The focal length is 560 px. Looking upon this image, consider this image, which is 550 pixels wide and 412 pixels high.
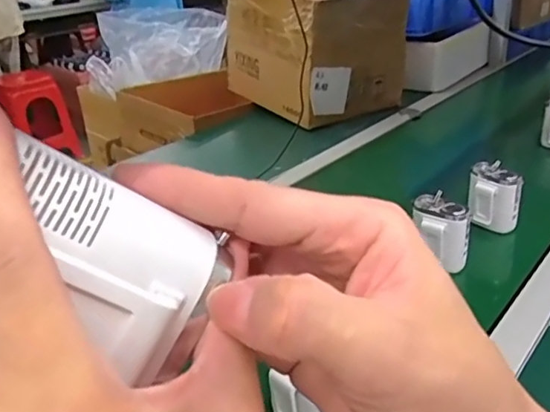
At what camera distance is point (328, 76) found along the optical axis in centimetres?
112.9

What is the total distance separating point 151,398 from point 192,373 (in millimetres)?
17

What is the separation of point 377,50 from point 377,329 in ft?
3.581

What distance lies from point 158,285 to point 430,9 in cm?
139.3

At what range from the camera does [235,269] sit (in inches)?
7.16

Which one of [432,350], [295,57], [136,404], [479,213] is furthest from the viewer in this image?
[295,57]

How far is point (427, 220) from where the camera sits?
0.665m

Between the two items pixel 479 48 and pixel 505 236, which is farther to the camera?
pixel 479 48

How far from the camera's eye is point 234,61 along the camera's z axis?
134.7cm

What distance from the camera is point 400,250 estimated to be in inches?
6.78

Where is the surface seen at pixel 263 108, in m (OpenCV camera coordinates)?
(-0.026, -0.225, 1.285)

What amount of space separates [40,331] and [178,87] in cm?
142.3

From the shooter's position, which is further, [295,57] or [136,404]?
[295,57]

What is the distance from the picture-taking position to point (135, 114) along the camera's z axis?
132.5cm

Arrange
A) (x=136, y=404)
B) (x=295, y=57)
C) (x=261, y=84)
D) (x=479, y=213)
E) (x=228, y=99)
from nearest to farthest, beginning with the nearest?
1. (x=136, y=404)
2. (x=479, y=213)
3. (x=295, y=57)
4. (x=261, y=84)
5. (x=228, y=99)

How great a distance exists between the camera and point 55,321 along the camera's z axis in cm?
12.1

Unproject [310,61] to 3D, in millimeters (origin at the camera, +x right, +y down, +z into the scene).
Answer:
(69, -285, 1087)

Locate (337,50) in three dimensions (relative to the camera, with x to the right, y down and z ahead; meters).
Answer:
(0.129, -0.319, 1.129)

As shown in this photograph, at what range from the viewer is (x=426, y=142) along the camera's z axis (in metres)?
1.305

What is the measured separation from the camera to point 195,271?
169 millimetres

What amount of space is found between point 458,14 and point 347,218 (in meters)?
1.453

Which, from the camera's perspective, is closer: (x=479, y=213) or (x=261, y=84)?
(x=479, y=213)

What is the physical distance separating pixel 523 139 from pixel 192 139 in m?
0.813
